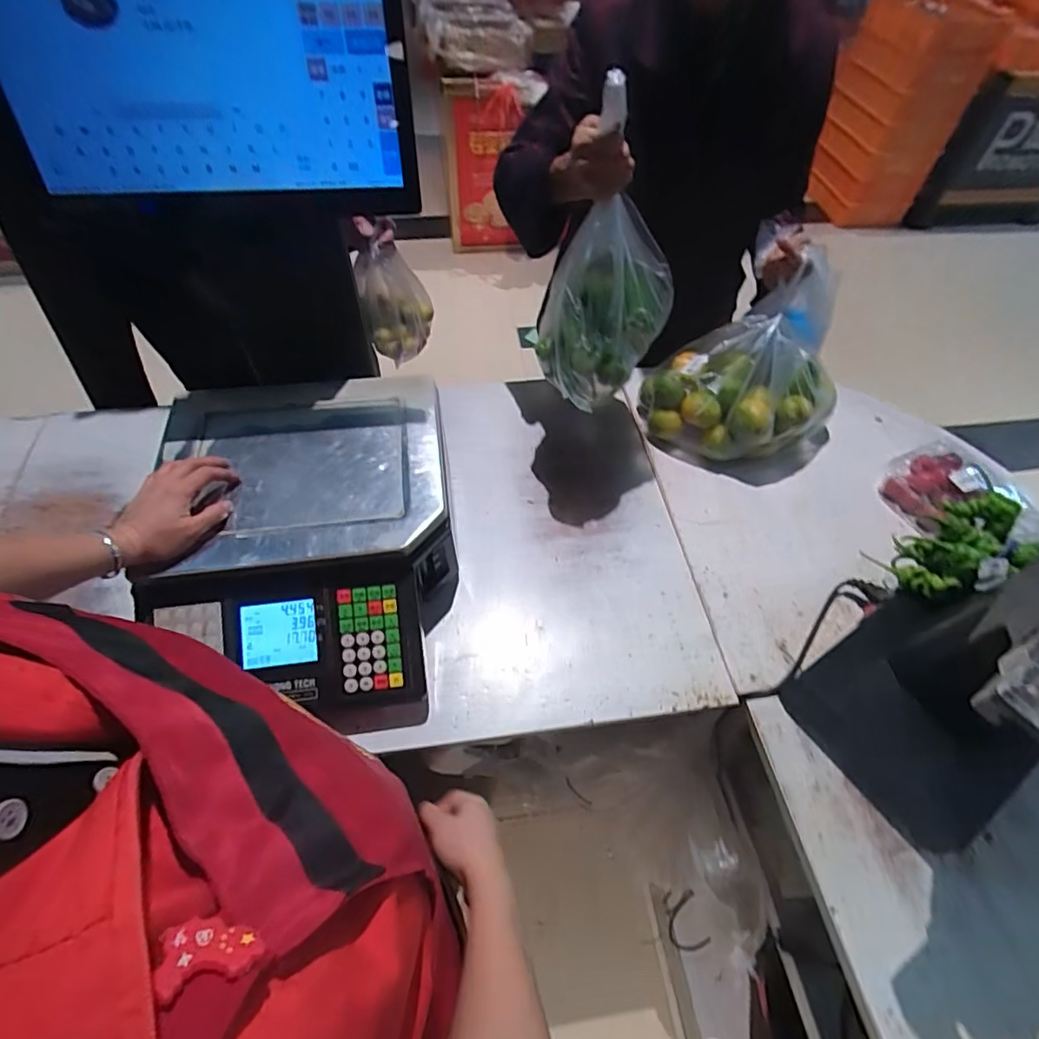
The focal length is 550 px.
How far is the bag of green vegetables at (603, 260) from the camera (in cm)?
65.0
